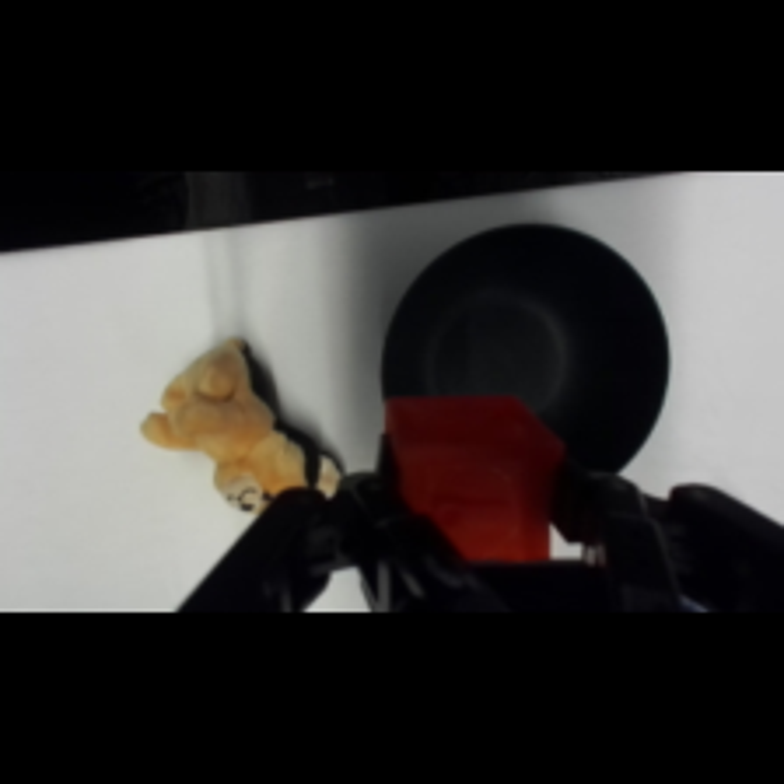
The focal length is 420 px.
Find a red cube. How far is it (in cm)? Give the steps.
Pixel: (474, 477)
Endpoints: (400, 479), (554, 479)
Apparent span = 554 - 400 = 154 px
Real span ~ 5.0 cm
Depth = focal length * real span / apparent span = 420 * 5.0 / 154 = 13.6 cm
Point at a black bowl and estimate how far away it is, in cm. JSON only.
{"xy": [526, 341], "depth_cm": 31.4}
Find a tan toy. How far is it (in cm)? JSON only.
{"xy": [225, 425], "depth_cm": 26.5}
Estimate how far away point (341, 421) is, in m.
0.328
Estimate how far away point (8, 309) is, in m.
0.323
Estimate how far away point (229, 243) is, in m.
0.312
